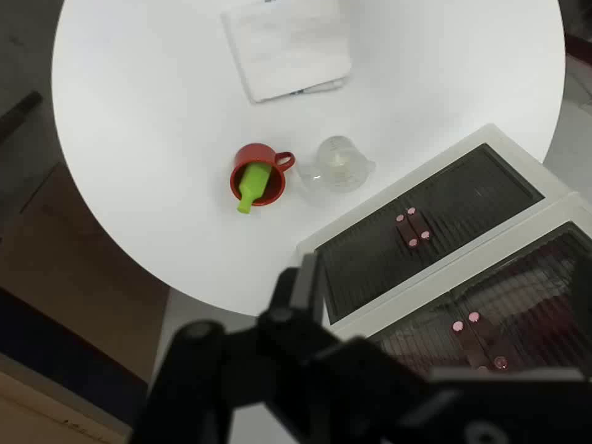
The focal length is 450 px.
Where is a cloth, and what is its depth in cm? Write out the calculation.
Position in the image: (289, 47)
Edges: (232, 57), (348, 34)
Span in the image = sqrt((348 - 232)**2 + (57 - 34)**2) = 118 px
Actual span ~ 18.9 cm
Depth = focal length * actual span / span in the image = 450 * 18.9 / 118 = 72.1 cm
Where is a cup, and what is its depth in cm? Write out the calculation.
Position in the image: (341, 164)
Edges: (317, 151), (354, 190)
Span in the image = sqrt((354 - 317)**2 + (190 - 151)**2) = 54 px
Actual span ~ 10.2 cm
Depth = focal length * actual span / span in the image = 450 * 10.2 / 54 = 85.0 cm
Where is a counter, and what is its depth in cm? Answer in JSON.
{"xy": [150, 91], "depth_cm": 73.1}
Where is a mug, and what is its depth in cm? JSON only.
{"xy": [254, 151], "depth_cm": 79.8}
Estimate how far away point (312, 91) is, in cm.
78.4
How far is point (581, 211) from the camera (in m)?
0.64
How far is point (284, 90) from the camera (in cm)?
76.7
